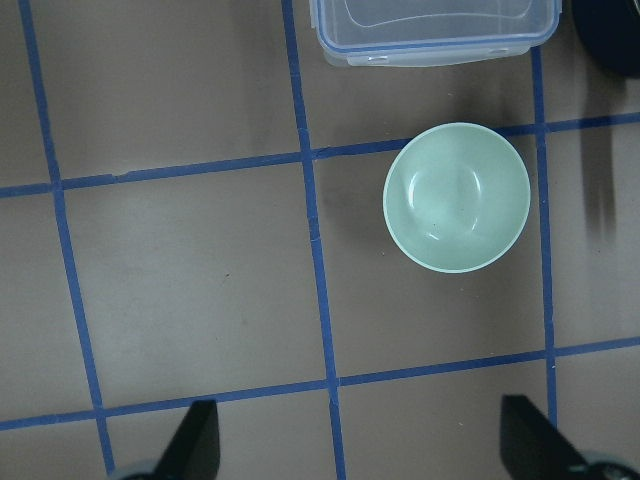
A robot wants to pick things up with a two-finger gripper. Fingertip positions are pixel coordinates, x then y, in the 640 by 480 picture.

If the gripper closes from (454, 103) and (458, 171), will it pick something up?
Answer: Yes

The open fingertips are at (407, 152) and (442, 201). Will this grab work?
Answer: No

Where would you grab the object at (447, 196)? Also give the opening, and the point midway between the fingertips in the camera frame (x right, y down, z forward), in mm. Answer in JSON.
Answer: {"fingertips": [[364, 219], [427, 209]], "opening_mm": 62, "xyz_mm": [71, -24, 447]}

